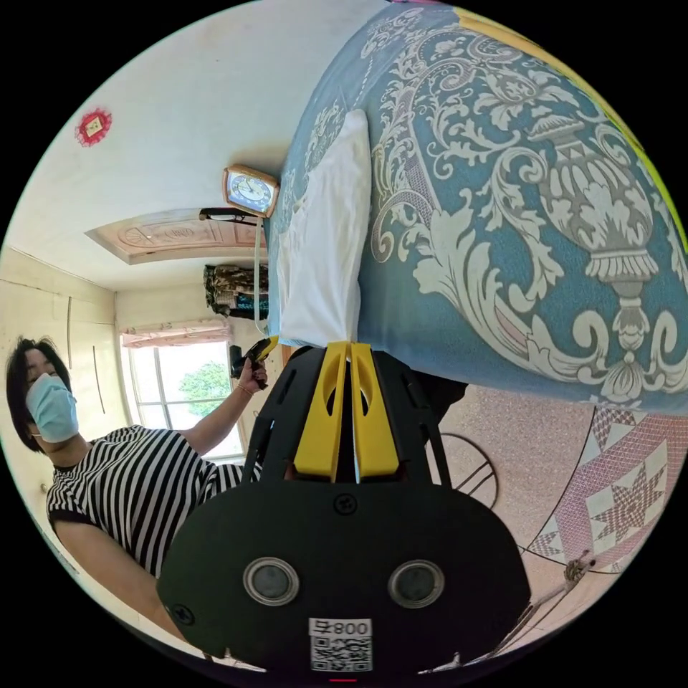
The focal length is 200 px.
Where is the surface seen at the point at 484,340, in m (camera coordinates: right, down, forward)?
(0.095, -0.008, 0.119)

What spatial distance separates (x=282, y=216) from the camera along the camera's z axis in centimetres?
88.2

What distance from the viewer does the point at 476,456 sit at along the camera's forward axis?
0.673 meters

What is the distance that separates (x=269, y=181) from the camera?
899 millimetres

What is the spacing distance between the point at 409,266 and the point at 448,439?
894 millimetres

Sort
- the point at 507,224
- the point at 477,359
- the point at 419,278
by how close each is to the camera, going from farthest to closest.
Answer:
the point at 419,278 → the point at 477,359 → the point at 507,224

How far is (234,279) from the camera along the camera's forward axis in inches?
92.97

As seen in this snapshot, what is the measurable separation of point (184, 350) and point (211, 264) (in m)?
1.720

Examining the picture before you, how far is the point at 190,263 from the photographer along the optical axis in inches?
83.46

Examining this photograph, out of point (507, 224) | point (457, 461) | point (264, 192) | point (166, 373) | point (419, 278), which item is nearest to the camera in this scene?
point (507, 224)

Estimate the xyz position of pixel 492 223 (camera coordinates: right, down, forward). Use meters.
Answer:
(0.097, -0.084, 0.095)

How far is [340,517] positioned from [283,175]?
1351mm

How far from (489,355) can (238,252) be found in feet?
9.425

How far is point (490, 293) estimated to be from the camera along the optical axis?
10.6 cm

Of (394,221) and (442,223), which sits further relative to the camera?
(394,221)

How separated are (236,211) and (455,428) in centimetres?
211.9

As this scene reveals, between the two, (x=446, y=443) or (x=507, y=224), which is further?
(x=446, y=443)

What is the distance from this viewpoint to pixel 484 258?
10.6cm

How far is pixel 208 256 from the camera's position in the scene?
2.060 m

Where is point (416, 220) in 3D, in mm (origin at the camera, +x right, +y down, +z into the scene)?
(65, -121, 157)

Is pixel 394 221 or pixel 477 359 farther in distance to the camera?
pixel 394 221

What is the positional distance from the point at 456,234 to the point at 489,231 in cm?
2.8

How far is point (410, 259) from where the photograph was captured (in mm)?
171
